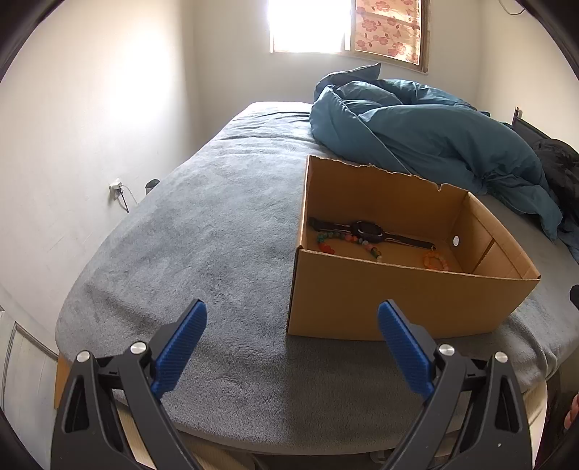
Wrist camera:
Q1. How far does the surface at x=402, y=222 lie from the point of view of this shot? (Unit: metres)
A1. It's roughly 0.351 m from the lens.

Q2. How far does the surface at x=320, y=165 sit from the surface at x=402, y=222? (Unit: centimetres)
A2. I'd say 17.4 cm.

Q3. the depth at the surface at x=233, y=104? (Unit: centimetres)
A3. I'd say 171.2 cm.

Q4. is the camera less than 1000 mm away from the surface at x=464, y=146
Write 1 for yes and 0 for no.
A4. 1

